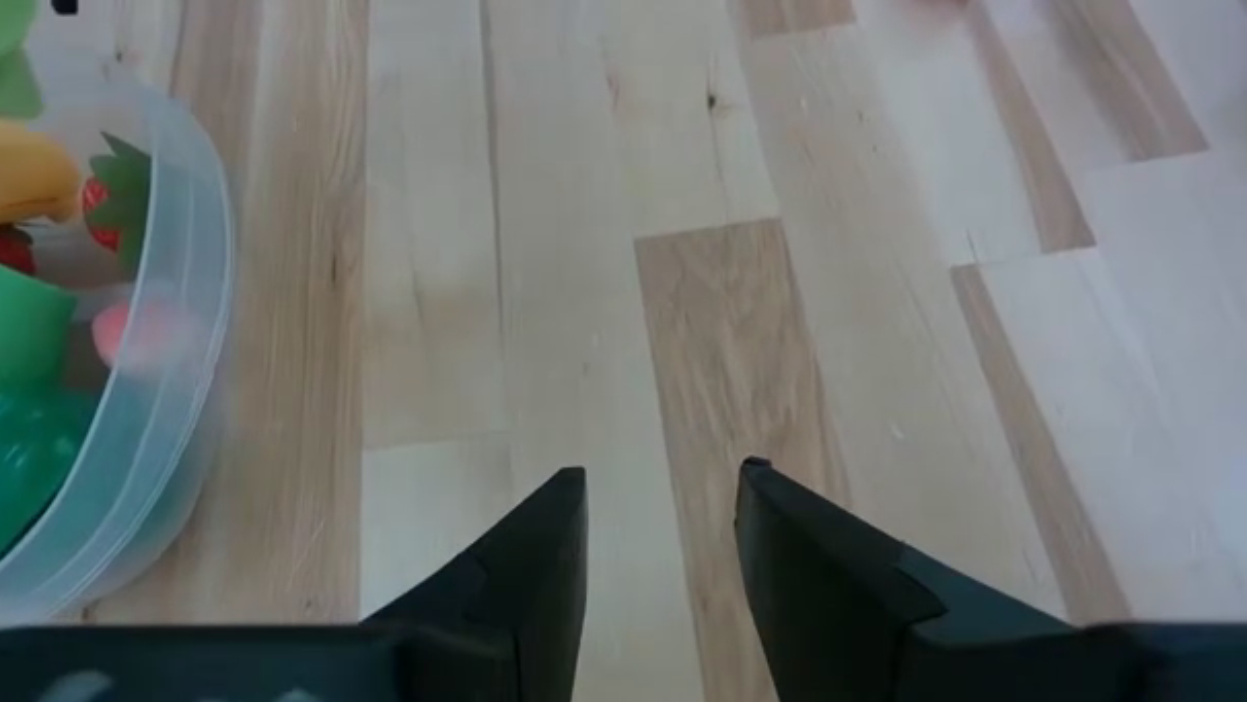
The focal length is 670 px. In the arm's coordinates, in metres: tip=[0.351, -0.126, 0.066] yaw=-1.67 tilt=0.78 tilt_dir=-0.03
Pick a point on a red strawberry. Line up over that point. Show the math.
Red strawberry: at (1, 243)
Where the gripper would land: (655, 564)
Offset right in the picture: about -0.190 m
Offset up in the picture: about 0.091 m
Picture right, in the arm's axes = (cos(yaw), sin(yaw)) = (cos(-1.67), sin(-1.67)) = (-0.099, -0.995)
Picture up, in the arm's axes = (-sin(yaw), cos(yaw)) = (0.995, -0.099)
Move = offset right * picture right + offset up * picture up = -0.190 * (-0.099, -0.995) + 0.091 * (0.995, -0.099) = (0.109, 0.180) m
New position = tip + move = (0.351, -0.126) + (0.109, 0.180) = (0.460, 0.054) m
Length of the move = sqrt(0.109^2 + 0.180^2) = 0.210 m
Lined up before the move (within 0.02 m)? 0.210 >= 0.02, so no
